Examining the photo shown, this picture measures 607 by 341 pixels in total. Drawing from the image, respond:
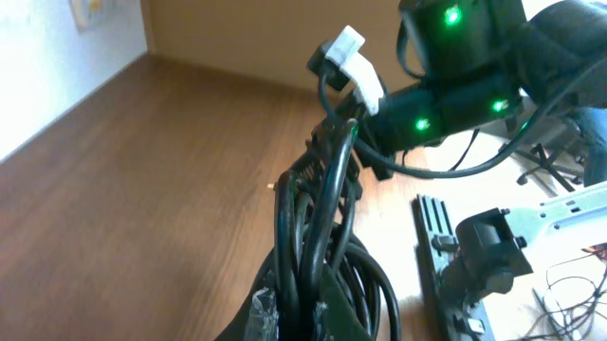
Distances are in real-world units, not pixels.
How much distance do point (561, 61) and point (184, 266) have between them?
1.553 feet

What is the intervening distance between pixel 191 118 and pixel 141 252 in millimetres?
343

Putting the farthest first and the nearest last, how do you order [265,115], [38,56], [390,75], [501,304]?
[390,75]
[265,115]
[38,56]
[501,304]

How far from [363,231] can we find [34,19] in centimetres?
67.7

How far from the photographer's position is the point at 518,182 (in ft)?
7.522

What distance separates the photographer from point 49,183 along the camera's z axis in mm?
503

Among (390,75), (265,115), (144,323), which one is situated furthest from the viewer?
(390,75)

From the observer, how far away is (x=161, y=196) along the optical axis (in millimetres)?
526

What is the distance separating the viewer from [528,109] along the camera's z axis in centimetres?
25.8

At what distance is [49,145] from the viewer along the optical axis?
0.559 metres

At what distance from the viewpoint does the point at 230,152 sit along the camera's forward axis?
639 mm

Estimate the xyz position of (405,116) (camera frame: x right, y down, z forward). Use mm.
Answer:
(89, -49, 270)

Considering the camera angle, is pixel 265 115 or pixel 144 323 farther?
pixel 265 115

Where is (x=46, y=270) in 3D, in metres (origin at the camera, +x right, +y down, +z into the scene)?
(-0.342, 0.132, 0.405)

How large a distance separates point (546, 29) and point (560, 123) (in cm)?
293.3

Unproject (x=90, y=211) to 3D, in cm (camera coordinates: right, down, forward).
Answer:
(-33.5, 6.3, 47.9)

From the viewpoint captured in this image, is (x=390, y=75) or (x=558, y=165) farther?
(x=558, y=165)

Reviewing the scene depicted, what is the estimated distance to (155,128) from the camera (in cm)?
65.0

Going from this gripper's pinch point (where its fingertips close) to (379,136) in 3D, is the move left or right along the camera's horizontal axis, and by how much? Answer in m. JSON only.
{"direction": "right", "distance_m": 0.071}

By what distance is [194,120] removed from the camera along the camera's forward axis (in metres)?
0.695

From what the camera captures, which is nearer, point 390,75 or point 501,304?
point 501,304

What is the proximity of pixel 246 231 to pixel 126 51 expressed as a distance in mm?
615

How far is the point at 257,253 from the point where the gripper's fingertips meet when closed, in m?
0.407

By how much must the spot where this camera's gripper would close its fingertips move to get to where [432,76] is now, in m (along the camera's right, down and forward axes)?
(0.103, -0.109, 0.147)

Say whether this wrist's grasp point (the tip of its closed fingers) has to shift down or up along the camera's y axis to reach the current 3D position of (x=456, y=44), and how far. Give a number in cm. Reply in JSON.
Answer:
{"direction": "up", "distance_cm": 12.4}

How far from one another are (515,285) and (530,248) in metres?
0.231

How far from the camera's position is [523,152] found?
2.584 metres
